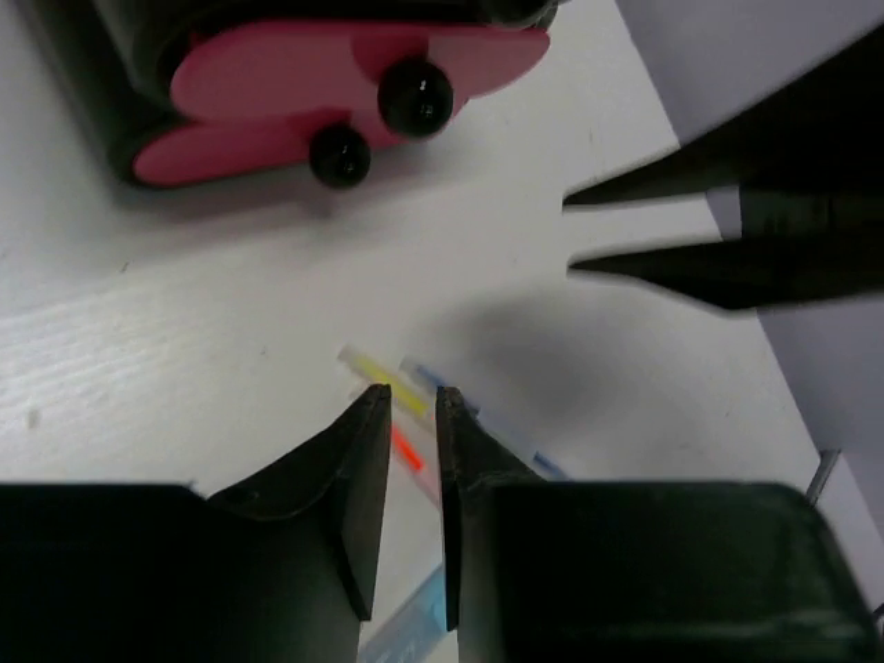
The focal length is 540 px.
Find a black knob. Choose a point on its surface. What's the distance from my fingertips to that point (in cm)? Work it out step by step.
Where the fingertips would meet: pixel (412, 397), depth ≈ 14.9 cm
Black knob: pixel (416, 93), depth ≈ 20.4 cm
Forward = object depth - fingertip depth = 20.4 - 14.9 = 5.5 cm
Right of the fingertips ≈ 0.0 cm
Down from the fingertips ≈ -10.9 cm
Total distance = √(forward² + right² + down²) = √(5.5² + 0.0² + (-10.9)²) = 12.2 cm
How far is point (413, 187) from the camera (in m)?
0.330
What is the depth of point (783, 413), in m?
0.557
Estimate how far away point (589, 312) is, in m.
0.402
